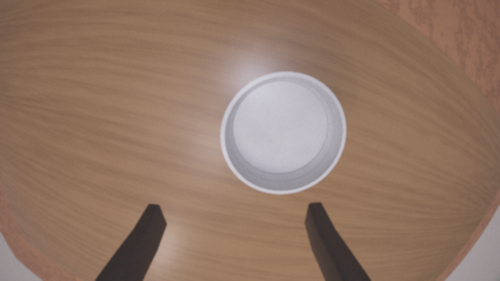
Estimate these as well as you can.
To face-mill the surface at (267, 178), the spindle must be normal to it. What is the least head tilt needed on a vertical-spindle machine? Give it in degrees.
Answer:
Approx. 74°.
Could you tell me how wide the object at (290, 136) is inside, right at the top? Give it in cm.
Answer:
Approx. 10.6 cm.
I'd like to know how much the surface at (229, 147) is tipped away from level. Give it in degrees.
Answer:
Approx. 79°.
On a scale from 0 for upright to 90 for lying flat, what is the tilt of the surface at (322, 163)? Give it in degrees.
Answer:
Approx. 12°.
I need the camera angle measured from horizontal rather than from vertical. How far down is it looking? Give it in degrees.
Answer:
Approx. 71°.
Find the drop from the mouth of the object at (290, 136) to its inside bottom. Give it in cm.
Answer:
Approx. 2.7 cm.
